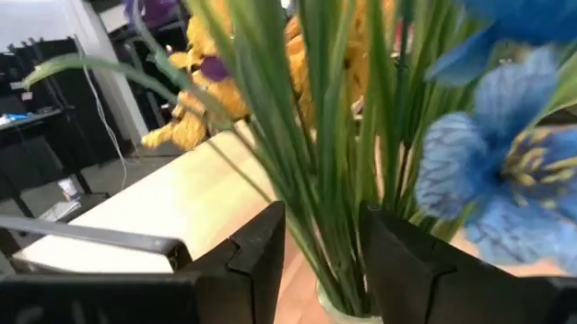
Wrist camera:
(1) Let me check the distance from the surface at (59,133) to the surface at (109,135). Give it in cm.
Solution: about 105 cm
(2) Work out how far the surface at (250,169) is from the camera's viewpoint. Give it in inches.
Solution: about 12 in
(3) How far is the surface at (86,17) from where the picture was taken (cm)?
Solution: about 361 cm
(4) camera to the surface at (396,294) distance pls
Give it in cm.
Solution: about 8 cm
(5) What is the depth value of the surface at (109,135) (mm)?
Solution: about 3844 mm
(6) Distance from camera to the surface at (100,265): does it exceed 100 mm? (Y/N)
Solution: Y
